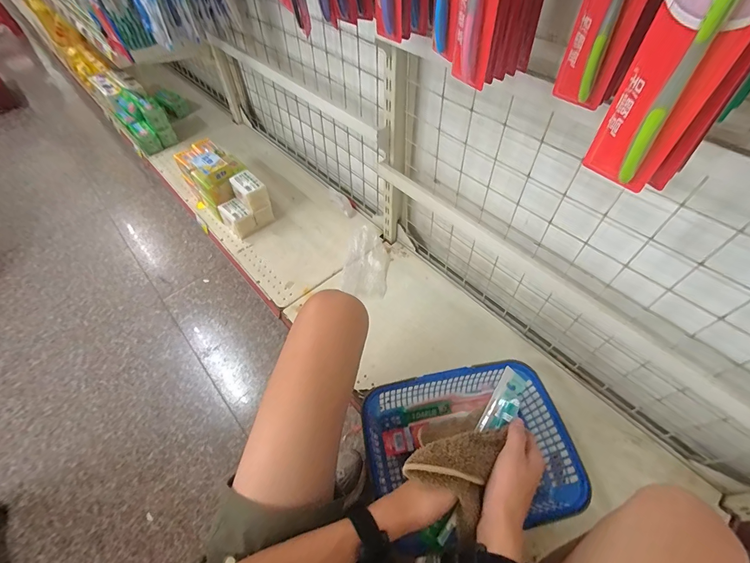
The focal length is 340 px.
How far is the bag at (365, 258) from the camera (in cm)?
93.2
